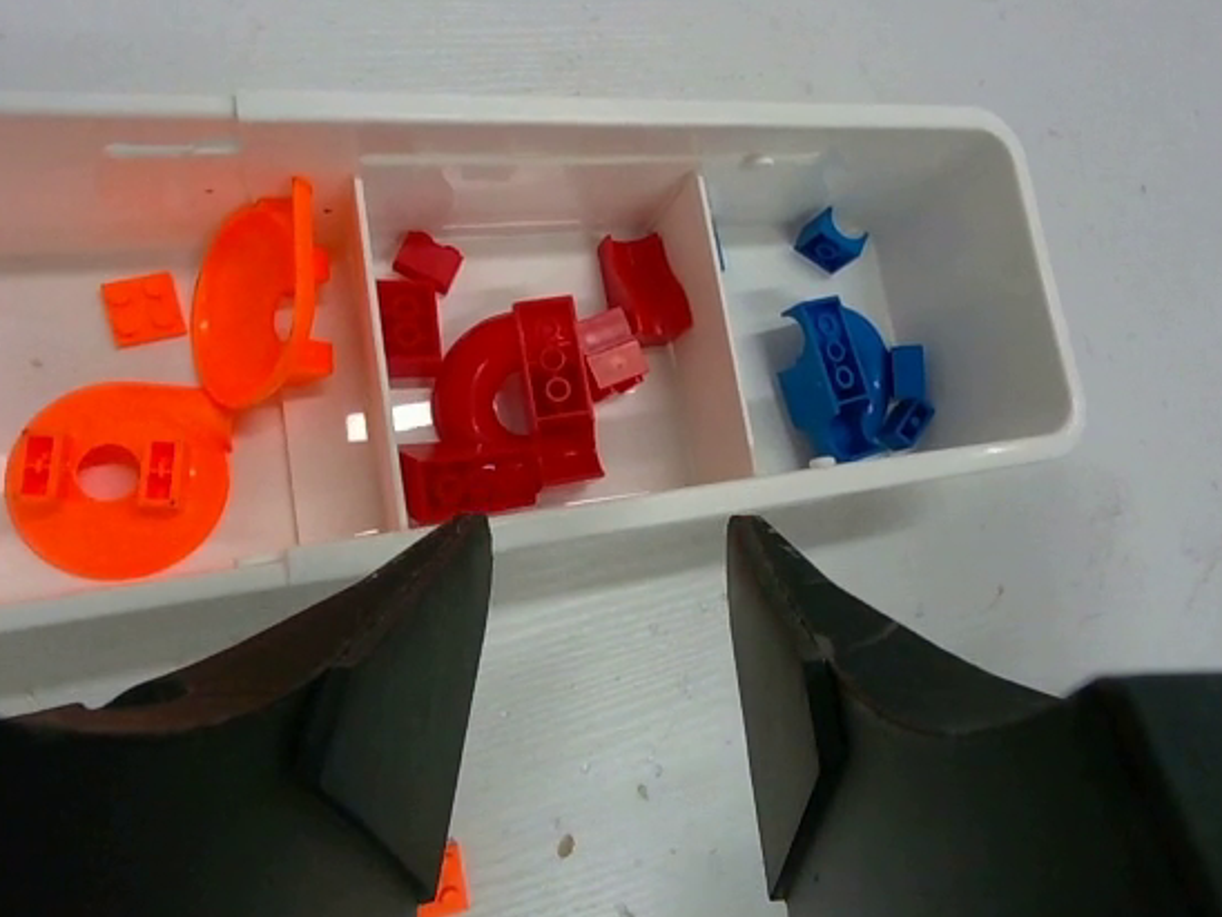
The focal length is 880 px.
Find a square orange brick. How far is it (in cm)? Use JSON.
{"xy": [141, 304], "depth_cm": 21.3}
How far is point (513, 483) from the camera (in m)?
0.218
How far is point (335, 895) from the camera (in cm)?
7.7
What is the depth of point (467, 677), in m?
0.130
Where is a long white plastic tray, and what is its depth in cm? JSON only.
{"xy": [65, 192], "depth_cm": 18.6}
